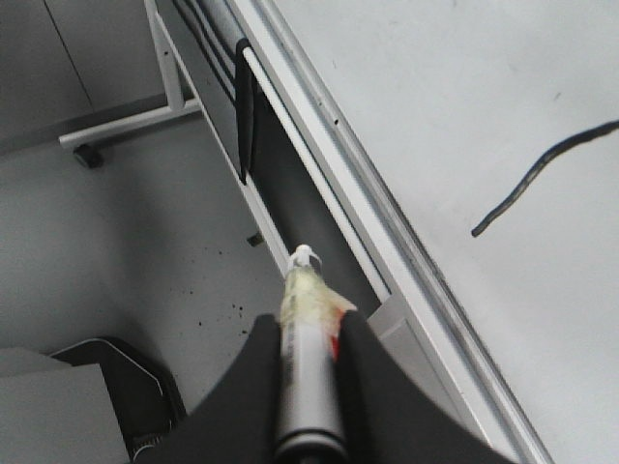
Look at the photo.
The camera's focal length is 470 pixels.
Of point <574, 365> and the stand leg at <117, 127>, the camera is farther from the stand leg at <117, 127>.
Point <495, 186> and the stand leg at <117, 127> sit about 1220 mm from each other.
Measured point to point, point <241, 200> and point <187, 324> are 358 mm apart.
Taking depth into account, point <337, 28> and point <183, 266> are 965 mm apart.
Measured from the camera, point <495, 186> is 213 mm away.
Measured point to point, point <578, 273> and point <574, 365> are 48 mm apart.
